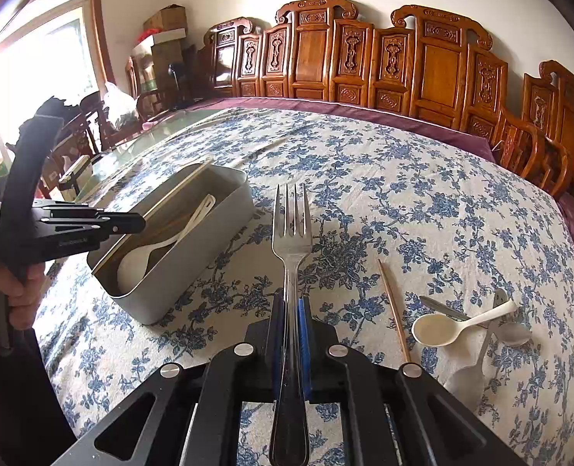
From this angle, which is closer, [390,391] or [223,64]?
[390,391]

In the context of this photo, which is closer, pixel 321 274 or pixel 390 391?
pixel 390 391

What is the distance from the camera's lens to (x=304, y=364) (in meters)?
0.07

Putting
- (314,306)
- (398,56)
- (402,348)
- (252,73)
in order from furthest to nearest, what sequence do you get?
(252,73)
(398,56)
(314,306)
(402,348)

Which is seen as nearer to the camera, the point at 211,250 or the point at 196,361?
the point at 196,361

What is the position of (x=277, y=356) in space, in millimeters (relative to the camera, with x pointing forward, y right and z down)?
(77, -3, 44)

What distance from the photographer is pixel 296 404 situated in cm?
6.8

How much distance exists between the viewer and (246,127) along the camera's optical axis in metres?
0.57

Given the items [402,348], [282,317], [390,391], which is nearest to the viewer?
[390,391]

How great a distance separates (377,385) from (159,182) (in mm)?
473

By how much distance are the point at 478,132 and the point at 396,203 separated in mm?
987

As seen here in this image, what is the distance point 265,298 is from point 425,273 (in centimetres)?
16.6

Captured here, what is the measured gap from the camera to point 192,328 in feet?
0.65

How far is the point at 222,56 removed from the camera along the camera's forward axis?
137.0cm

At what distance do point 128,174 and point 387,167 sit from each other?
1.807ft

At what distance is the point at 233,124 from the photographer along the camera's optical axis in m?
0.61

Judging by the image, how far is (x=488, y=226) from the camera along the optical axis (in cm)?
25.6

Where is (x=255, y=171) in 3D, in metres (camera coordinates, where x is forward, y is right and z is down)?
(0.385, -0.052, -0.102)

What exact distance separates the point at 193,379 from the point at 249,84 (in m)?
1.69

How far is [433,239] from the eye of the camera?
24.9 cm

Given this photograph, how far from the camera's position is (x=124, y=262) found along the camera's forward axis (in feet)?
0.78

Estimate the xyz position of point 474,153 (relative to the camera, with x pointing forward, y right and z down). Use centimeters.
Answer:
(65.3, 70.2, -31.4)

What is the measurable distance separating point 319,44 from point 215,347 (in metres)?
1.43
